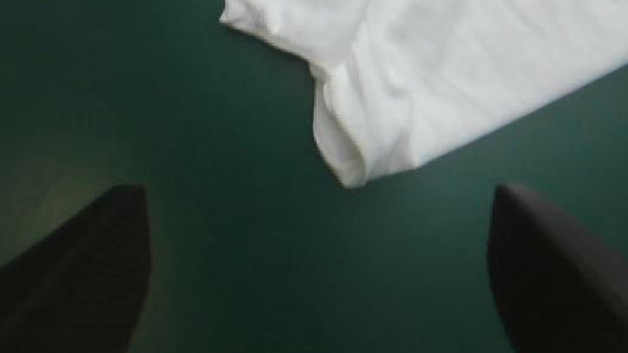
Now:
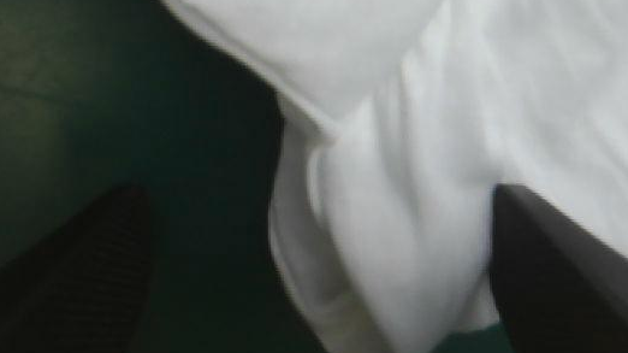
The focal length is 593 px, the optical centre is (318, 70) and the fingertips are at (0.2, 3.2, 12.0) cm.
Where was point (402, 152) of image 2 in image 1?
[358, 81]
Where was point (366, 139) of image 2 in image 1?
[344, 76]
